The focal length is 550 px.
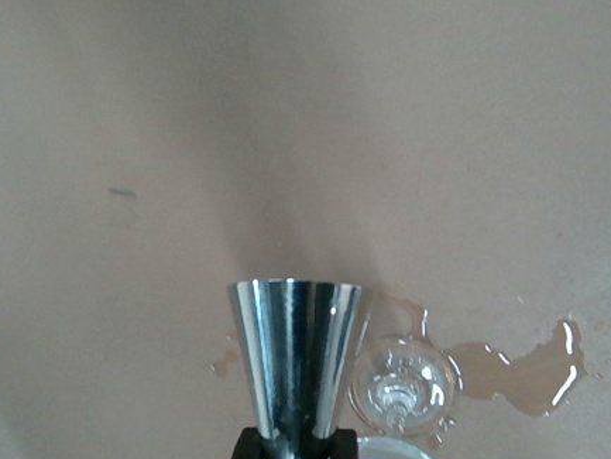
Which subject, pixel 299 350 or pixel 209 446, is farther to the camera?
pixel 209 446

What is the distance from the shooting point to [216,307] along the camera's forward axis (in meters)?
0.362

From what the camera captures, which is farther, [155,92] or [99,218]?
[99,218]

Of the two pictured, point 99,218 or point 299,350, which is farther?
point 99,218

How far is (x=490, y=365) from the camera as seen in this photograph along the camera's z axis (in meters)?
0.324

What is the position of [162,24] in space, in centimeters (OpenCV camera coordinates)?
(-8.4, -12.0, 33.8)

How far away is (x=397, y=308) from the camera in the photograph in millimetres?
332

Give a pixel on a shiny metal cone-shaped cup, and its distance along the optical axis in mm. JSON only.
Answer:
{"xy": [298, 355], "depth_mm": 134}

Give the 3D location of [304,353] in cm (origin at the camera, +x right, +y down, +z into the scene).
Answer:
(0.0, 3.1, 13.4)

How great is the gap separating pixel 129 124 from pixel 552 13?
25.2cm

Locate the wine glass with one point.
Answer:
(404, 391)

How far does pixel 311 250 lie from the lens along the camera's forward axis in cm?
33.9

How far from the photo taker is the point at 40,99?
36.6 cm

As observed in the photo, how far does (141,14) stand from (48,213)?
5.72 inches

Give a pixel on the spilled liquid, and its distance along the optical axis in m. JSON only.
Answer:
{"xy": [528, 377], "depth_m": 0.320}

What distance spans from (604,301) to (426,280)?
0.333 feet

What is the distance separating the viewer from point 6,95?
0.371m

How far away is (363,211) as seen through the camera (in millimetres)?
327

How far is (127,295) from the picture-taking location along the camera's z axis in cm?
37.6

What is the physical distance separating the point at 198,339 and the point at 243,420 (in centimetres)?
6.4
